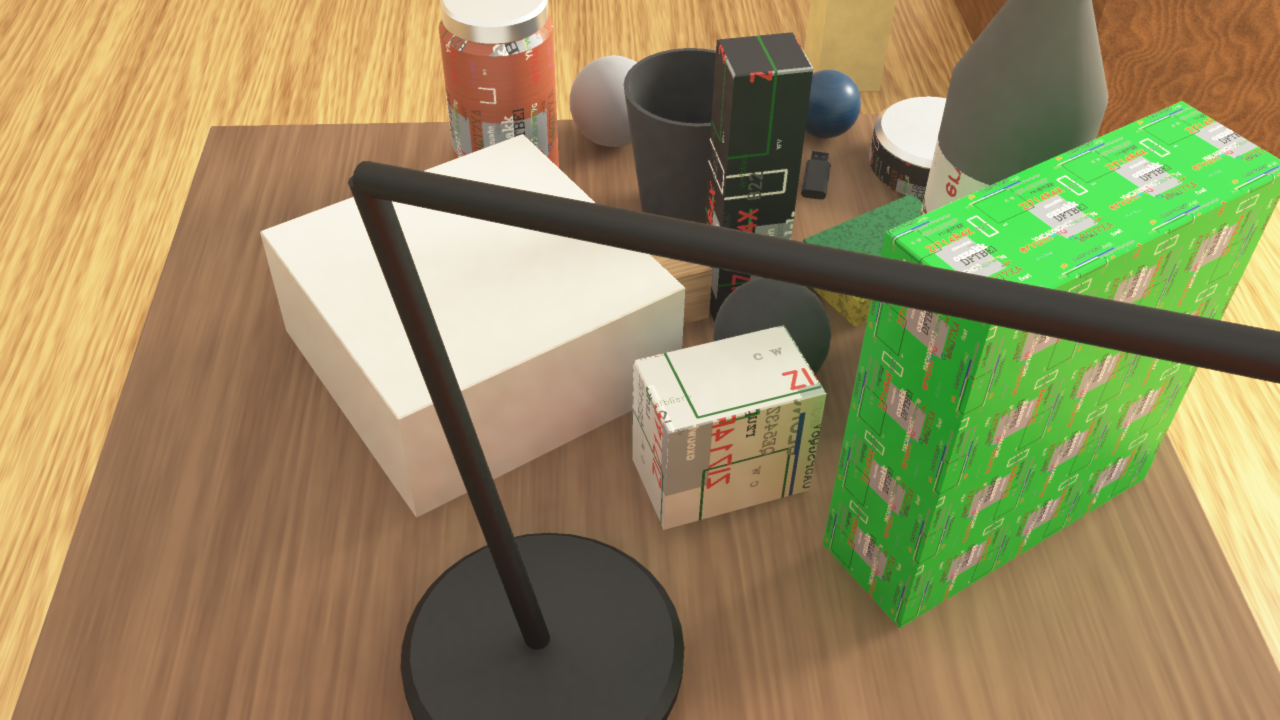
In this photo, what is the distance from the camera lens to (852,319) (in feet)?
2.454

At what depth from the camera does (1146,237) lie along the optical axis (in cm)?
48.6

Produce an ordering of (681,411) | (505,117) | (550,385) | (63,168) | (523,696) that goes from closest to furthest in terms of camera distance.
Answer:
(523,696)
(681,411)
(550,385)
(505,117)
(63,168)

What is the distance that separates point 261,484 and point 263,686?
0.406 ft

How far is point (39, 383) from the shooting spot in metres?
1.694

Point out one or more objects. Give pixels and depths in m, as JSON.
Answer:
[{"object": "box", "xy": [725, 425], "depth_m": 0.597}]

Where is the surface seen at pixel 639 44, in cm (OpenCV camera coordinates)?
(-0.1, -60.3, 234.1)

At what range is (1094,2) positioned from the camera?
180.3 cm

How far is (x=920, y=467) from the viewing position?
0.530 metres

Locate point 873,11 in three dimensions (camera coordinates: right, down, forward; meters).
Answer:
(0.404, -0.602, 2.116)

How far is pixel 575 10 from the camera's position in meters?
2.427

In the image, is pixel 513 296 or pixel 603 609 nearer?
pixel 603 609

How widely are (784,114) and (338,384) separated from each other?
28.3 cm

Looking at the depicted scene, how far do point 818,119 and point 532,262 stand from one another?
0.291m

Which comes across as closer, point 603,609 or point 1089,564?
point 603,609

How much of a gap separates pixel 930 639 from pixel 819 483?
0.106 m

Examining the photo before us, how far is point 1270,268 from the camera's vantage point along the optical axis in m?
1.903

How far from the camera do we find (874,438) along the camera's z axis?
1.814 ft
